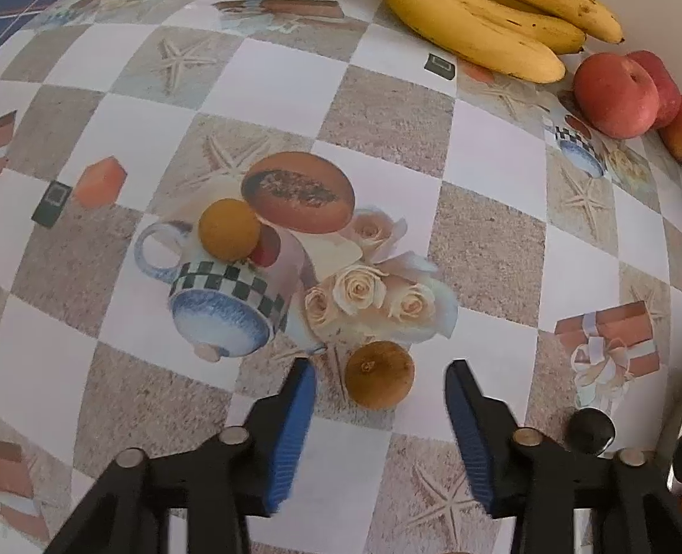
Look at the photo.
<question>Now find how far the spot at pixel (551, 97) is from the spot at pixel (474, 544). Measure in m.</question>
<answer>About 0.301 m, straight-line.</answer>
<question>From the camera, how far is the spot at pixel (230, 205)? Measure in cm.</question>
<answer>Estimated at 13.8 cm.</answer>
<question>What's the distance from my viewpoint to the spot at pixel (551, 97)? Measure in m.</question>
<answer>Approximately 0.221 m.</answer>
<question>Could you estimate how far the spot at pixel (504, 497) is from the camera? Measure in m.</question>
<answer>The depth is 0.060 m.</answer>
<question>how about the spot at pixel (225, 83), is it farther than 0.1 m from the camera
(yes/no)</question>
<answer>Yes</answer>
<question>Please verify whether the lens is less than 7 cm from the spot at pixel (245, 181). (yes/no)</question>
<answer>No</answer>
